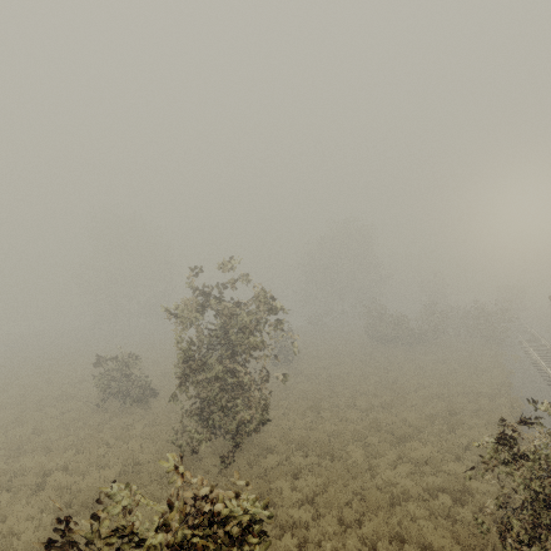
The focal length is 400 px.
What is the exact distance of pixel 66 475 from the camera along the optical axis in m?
12.3

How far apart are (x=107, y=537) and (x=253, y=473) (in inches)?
341

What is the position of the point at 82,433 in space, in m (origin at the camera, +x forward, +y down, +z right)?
(16.18, 6.52, -7.95)

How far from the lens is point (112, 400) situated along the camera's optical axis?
2219 centimetres

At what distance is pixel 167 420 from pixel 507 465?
13.8m

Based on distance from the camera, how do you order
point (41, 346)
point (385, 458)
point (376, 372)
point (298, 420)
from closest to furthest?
point (385, 458), point (298, 420), point (376, 372), point (41, 346)

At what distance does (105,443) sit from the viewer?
15.8 meters

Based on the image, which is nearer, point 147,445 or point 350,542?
point 350,542

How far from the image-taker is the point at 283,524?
32.8ft

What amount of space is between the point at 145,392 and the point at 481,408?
16105mm

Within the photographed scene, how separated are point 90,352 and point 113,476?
29.1 meters

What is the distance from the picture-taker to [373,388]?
22255mm

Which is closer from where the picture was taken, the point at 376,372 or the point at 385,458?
the point at 385,458

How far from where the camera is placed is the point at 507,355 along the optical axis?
101 ft

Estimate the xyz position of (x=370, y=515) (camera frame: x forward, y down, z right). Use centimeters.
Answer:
(976, 578, 225)

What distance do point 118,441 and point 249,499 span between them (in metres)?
12.5

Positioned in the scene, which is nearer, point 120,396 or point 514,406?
point 514,406

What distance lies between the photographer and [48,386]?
84.8 ft

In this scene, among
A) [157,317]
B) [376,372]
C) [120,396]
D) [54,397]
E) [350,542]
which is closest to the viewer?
[350,542]

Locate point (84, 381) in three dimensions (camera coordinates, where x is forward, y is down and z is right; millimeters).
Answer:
(25770, 6963, -12510)

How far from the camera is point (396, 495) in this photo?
1141 centimetres
